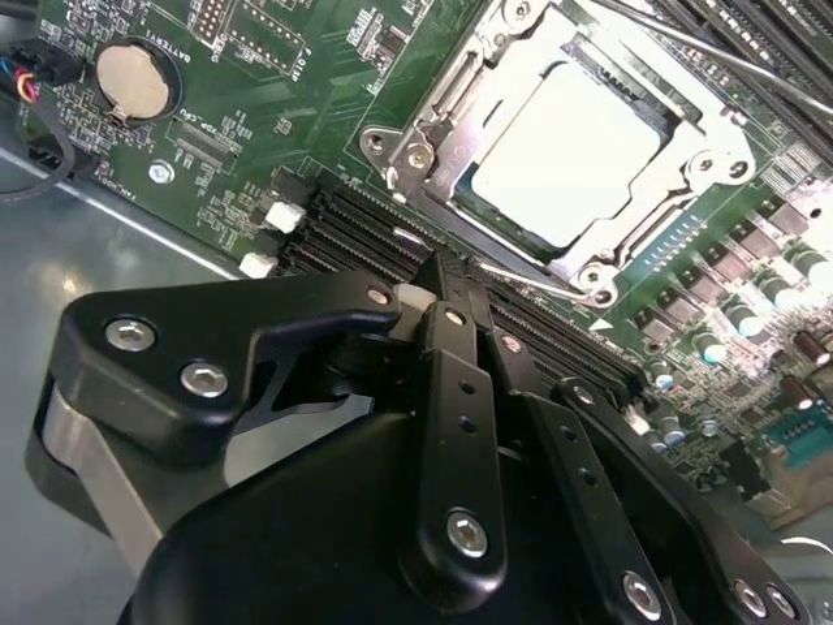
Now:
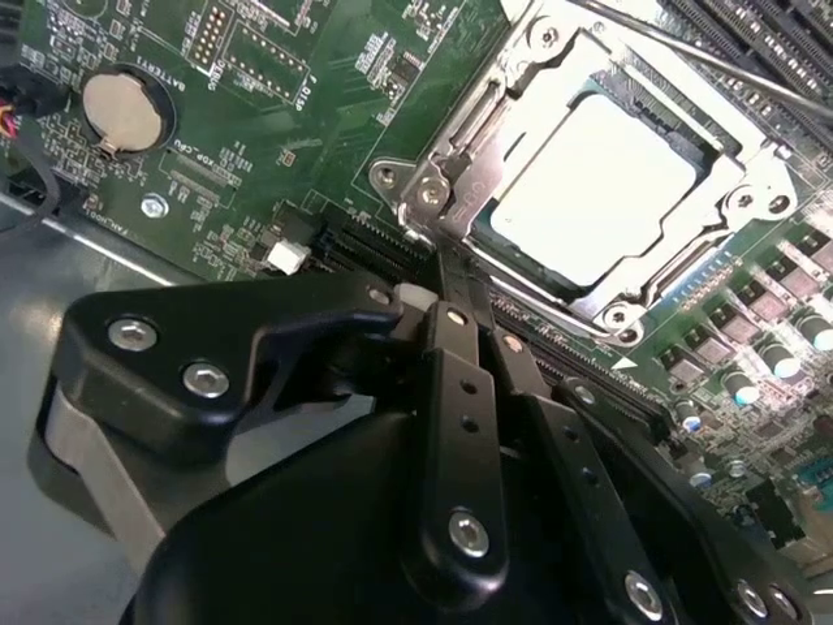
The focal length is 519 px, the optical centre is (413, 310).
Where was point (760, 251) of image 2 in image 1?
[723, 215]
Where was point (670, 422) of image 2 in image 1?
[645, 381]
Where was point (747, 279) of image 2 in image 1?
[712, 242]
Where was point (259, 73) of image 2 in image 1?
[258, 46]
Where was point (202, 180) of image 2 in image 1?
[205, 147]
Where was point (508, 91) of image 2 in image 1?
[485, 62]
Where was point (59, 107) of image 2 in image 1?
[74, 77]
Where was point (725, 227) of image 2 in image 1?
[689, 191]
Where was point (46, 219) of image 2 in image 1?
[60, 183]
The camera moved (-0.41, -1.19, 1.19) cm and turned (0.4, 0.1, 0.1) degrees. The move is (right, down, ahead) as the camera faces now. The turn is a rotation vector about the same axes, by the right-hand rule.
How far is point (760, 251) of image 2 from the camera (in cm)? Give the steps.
In image 1: (723, 215)
Lens distortion: small
Corrected for the turn = (723, 215) rotated by (-0.4, -0.1, -0.1) degrees = (721, 218)
Shift in x = 721 - 760 = -39 px
Pixels from centre = 721 - 413 = 308 px
Depth = (focal length × move right - pixels from centre × move ahead) / shift = (519 × (-0.41) - 308 × 1.19) / (-39) = (-212.79 - 366.52) / (-39) = -579.31 / (-39) = 14.9 cm
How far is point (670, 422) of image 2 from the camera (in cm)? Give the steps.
In image 1: (645, 381)
Lens distortion: small
Corrected for the turn = (645, 381) rotated by (-0.4, -0.1, -0.1) degrees = (644, 384)
Shift in y = 384 - 422 = -38 px
Pixels from centre = 384 - 310 = 74 px
Depth = (focal length × move down - pixels from centre × move ahead) / shift = (519 × (-1.19) - 74 × 1.19) / (-38) = (-617.61 - 88.06) / (-38) = -705.67 / (-38) = 18.6 cm
